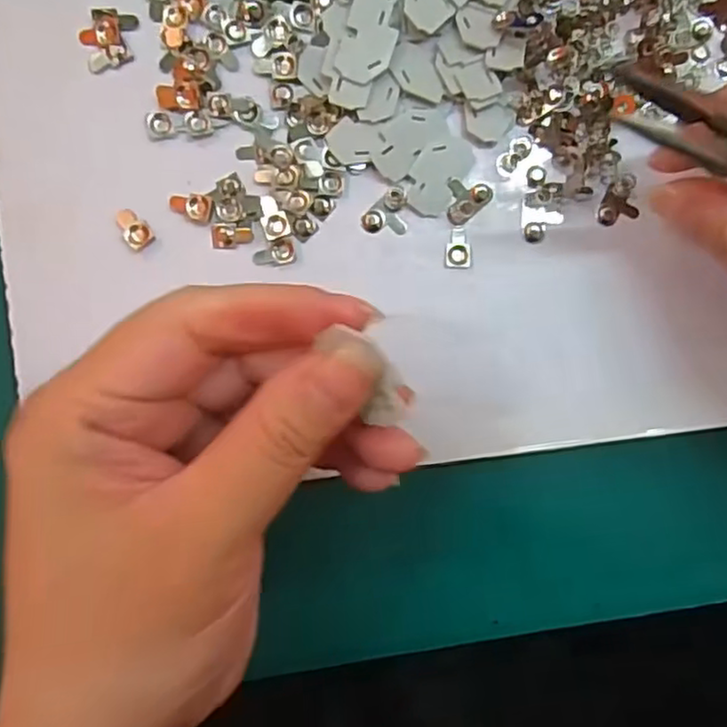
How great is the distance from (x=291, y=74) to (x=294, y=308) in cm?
9.3

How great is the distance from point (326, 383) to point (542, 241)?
4.02 inches

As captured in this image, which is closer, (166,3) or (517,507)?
(166,3)

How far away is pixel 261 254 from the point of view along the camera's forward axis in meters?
0.213

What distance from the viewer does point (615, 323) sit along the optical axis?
0.213 meters

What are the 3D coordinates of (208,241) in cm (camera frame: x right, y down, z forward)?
(-4.9, -3.9, 21.3)

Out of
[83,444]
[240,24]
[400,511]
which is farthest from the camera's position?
[400,511]

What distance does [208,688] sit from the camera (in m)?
0.161

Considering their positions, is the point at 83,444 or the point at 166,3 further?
the point at 166,3

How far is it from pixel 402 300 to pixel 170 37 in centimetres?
10.9

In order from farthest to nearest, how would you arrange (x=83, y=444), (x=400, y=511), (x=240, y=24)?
(x=400, y=511), (x=240, y=24), (x=83, y=444)

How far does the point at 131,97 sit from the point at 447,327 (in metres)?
0.123

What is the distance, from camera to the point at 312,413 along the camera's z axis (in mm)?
149

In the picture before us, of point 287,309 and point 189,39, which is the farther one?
point 189,39

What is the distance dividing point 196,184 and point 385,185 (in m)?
0.059

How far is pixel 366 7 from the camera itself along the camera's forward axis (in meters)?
0.198

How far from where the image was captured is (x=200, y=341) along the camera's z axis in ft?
0.515

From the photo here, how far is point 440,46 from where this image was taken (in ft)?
0.671

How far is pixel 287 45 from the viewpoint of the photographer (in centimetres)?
20.2

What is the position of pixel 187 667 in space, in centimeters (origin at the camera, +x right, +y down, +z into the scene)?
(-3.7, 6.4, 14.8)

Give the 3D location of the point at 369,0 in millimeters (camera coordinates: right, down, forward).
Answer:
(2, -112, 198)

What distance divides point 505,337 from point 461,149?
0.206 ft

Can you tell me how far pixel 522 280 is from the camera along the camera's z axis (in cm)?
21.3
